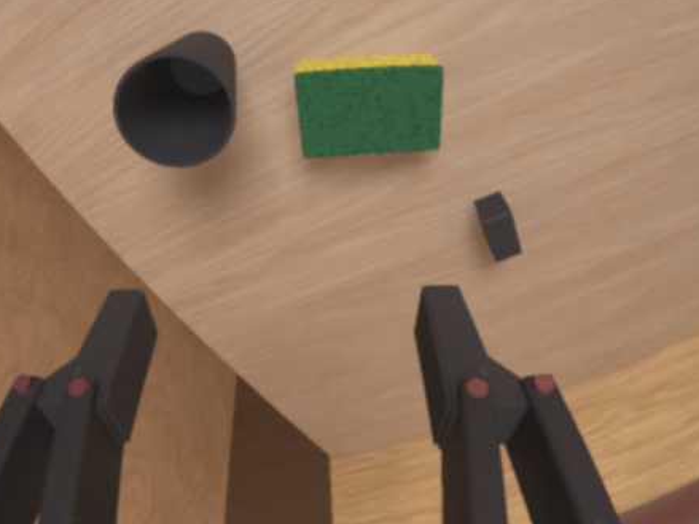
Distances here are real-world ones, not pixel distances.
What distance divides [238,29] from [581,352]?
56.9 centimetres

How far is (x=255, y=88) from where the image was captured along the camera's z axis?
33.9 centimetres

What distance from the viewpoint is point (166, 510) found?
637 millimetres

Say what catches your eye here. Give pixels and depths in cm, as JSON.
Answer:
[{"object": "sponge", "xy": [368, 104], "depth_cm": 32.2}, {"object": "block", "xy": [499, 226], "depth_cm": 40.2}, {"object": "cup", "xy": [179, 101], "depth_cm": 31.6}]

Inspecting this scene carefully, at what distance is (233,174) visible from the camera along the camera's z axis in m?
0.39

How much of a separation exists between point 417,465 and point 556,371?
0.813ft

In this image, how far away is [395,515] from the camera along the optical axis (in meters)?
0.64

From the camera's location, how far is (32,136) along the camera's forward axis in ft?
1.10

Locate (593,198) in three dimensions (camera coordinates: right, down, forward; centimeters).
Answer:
(24.0, -6.3, 43.0)

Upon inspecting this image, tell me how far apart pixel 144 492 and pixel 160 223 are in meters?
0.45

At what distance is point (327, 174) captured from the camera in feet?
1.29

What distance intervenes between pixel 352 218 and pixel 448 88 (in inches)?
5.62

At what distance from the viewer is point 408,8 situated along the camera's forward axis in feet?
1.01

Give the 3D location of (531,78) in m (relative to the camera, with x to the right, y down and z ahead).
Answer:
(0.147, -0.145, 0.348)

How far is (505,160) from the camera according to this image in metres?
0.40
